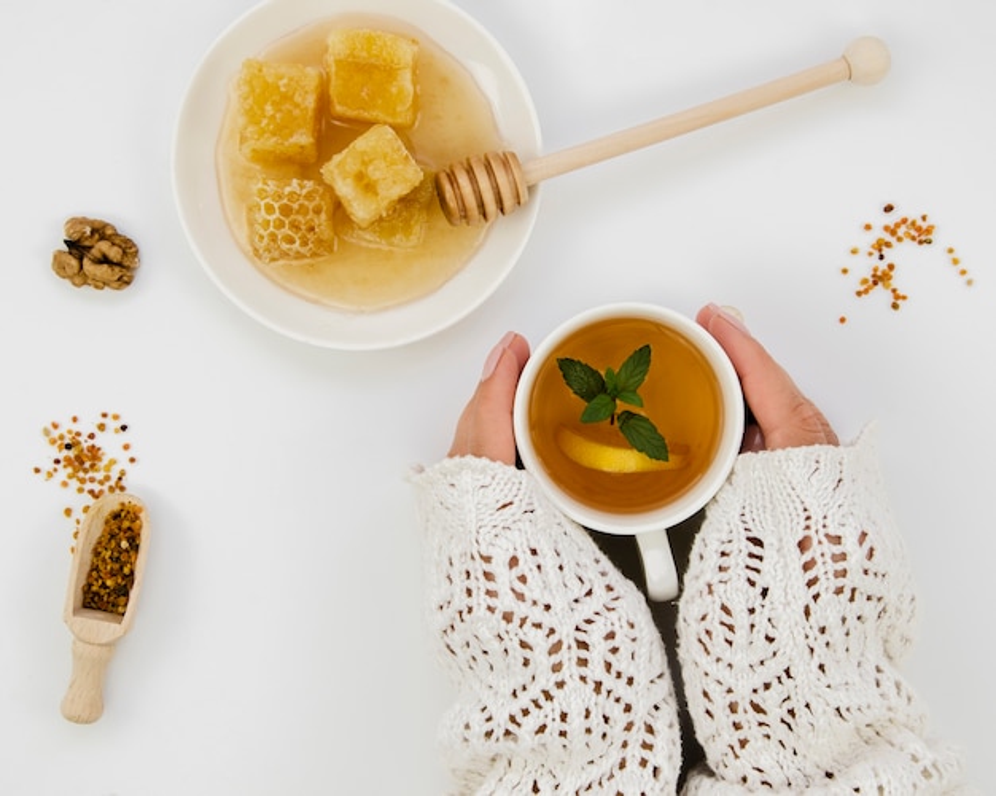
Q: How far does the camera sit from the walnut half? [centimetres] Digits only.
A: 64.2
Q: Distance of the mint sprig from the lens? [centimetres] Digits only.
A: 59.6
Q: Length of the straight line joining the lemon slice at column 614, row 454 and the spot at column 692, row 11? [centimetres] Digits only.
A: 19.2
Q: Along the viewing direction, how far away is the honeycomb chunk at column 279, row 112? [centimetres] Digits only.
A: 62.1
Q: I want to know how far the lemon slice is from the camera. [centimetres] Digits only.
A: 61.1
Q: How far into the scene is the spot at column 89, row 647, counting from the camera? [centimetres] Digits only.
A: 63.7
